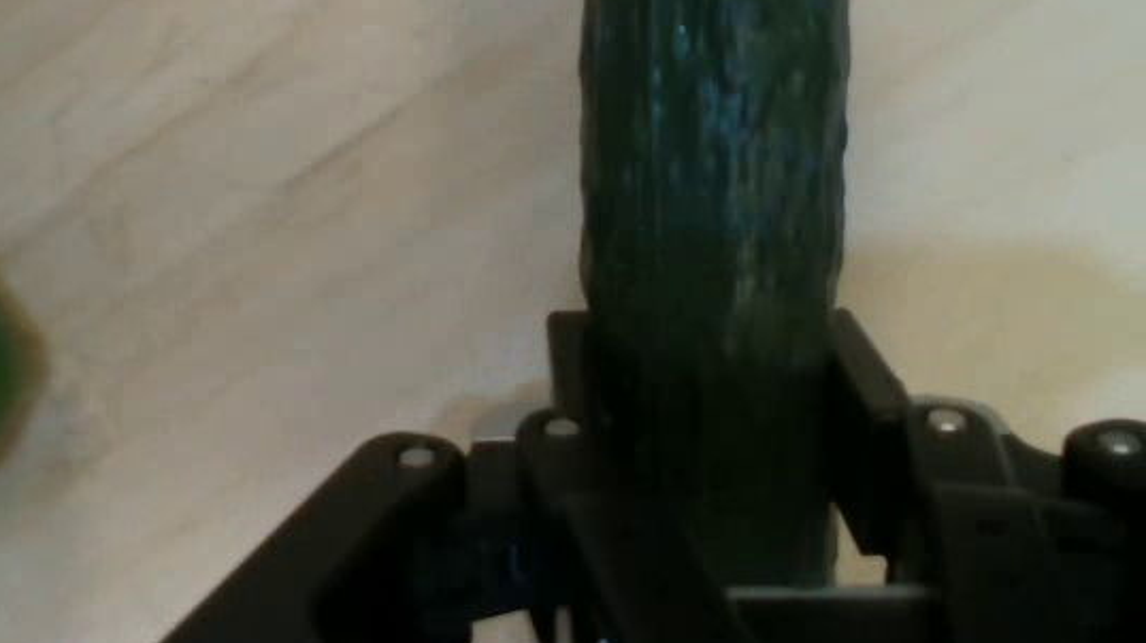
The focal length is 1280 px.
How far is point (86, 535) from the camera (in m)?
0.254
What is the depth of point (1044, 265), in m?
0.216
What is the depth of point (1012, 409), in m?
0.218
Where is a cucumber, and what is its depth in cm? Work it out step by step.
Pixel: (712, 60)
Endpoints: (582, 112), (844, 120)
Size in pixels = √((844 - 582)² + (120 - 112)²) = 262 px
Actual size ≈ 3.2 cm
Distance from the camera = focal length · actual size / size in pixels = 1280 · 3.2 / 262 = 15.6 cm
